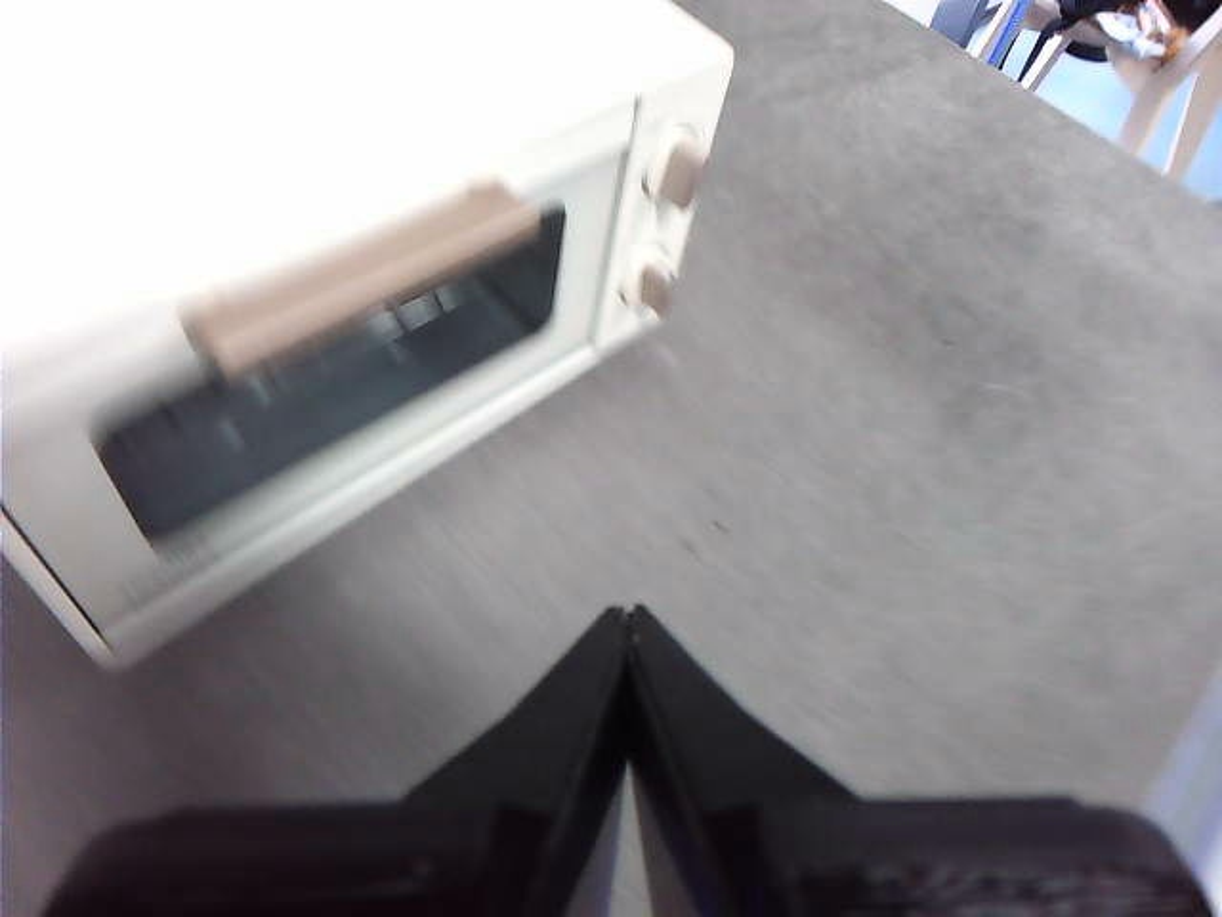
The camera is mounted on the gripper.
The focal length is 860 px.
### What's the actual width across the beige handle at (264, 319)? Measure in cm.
2.4 cm

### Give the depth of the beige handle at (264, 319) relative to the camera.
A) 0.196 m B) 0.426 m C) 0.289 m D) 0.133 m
C)

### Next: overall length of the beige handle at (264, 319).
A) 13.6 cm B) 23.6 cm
A)

